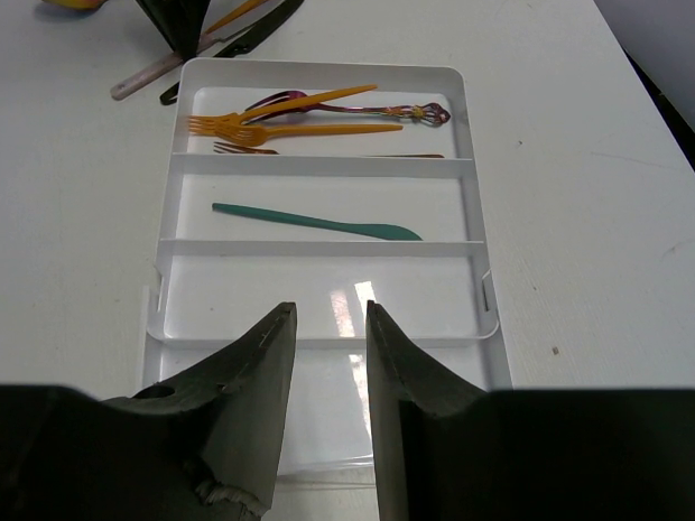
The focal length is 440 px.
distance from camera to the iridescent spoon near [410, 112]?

around 43.6 cm

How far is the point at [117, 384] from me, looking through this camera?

around 33.6 cm

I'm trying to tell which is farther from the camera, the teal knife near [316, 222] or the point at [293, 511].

the teal knife near [316, 222]

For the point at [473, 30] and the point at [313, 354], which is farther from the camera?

the point at [473, 30]

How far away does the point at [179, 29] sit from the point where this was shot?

around 40.7 cm

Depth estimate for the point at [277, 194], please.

around 39.9 cm

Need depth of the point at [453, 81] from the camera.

around 43.3 cm

